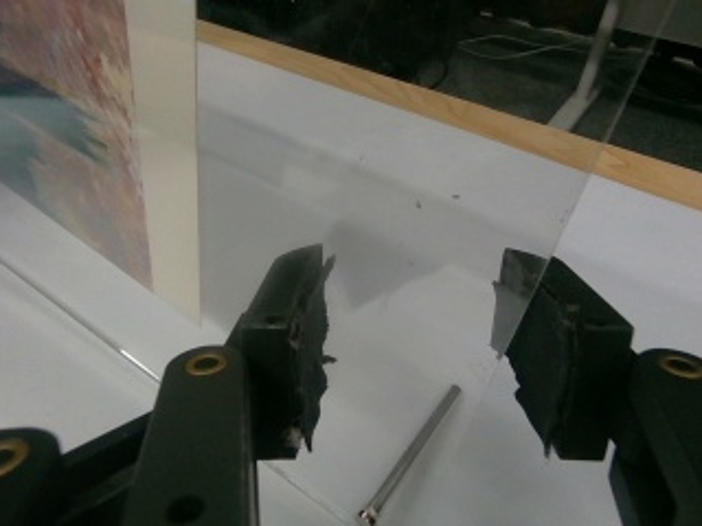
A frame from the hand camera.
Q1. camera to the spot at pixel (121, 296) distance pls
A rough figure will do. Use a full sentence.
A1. The distance from the camera to the spot at pixel (121, 296) is 24 cm.

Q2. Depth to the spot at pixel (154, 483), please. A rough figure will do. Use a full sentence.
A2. The spot at pixel (154, 483) sits 5 cm from the camera.

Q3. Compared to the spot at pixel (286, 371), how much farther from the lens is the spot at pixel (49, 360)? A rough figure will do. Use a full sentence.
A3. The depth of the spot at pixel (49, 360) exceeds that of the spot at pixel (286, 371) by 14 cm.

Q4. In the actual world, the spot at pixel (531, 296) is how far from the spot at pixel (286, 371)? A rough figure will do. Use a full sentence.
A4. In the real scene, the spot at pixel (531, 296) and the spot at pixel (286, 371) are separated by 4 cm, point to point.

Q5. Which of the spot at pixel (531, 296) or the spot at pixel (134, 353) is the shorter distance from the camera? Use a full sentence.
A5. In the comparison between the spot at pixel (531, 296) and the spot at pixel (134, 353), the closer to the camera is the spot at pixel (531, 296).

